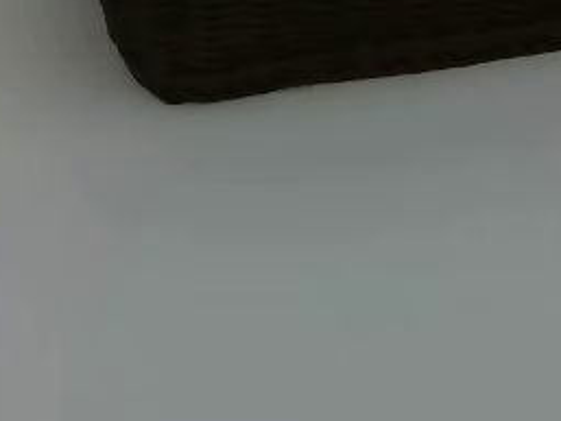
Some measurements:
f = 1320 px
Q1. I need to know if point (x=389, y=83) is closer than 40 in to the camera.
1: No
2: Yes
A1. 2: Yes

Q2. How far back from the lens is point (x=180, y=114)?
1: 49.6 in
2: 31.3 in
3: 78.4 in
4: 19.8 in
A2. 4: 19.8 in

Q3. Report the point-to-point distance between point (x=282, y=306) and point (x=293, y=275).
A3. 0.5 in

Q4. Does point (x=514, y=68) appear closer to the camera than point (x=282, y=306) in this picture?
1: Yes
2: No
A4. 2: No

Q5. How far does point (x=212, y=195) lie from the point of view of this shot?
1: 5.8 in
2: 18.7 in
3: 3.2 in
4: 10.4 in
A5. 2: 18.7 in

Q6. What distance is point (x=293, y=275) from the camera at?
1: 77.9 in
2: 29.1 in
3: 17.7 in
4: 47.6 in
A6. 3: 17.7 in

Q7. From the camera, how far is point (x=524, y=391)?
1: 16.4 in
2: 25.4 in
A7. 1: 16.4 in

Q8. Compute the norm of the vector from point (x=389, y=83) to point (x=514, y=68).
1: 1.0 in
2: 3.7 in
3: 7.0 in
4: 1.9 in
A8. 4: 1.9 in

